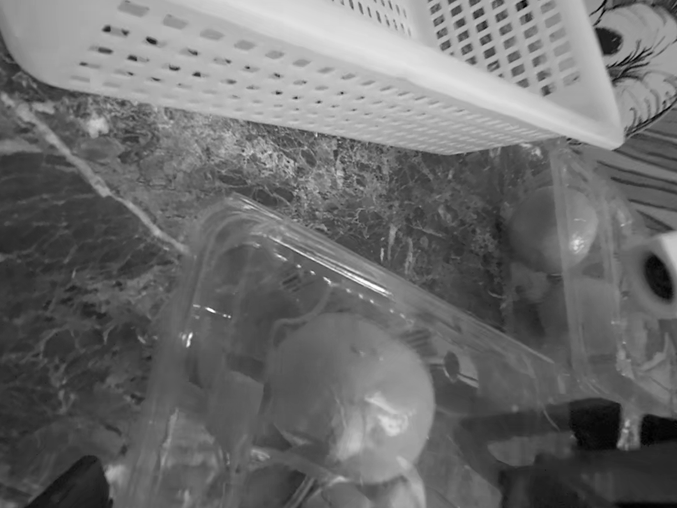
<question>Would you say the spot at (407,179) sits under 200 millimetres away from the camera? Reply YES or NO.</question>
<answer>NO.</answer>
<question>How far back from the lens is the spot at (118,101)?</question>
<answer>167 millimetres.</answer>
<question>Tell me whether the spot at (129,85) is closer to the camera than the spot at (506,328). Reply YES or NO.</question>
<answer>YES.</answer>
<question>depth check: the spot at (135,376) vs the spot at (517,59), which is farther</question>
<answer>The spot at (517,59).</answer>
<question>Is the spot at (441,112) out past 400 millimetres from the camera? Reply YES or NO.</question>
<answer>NO.</answer>
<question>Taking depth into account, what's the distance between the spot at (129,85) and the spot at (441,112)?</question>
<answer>132 millimetres.</answer>
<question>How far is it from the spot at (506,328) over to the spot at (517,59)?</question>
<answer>182 millimetres.</answer>
